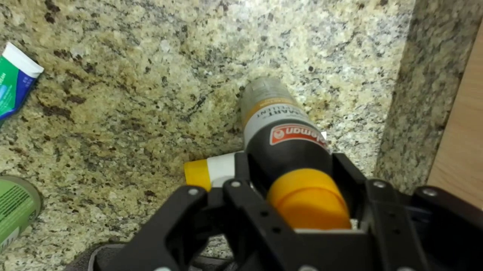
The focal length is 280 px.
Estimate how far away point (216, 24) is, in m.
0.263
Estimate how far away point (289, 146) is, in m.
0.148
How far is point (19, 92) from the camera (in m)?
0.270
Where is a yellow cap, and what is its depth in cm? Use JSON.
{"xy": [197, 174], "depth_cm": 29.4}
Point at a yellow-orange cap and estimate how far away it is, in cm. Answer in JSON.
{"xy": [304, 196], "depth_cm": 11.8}
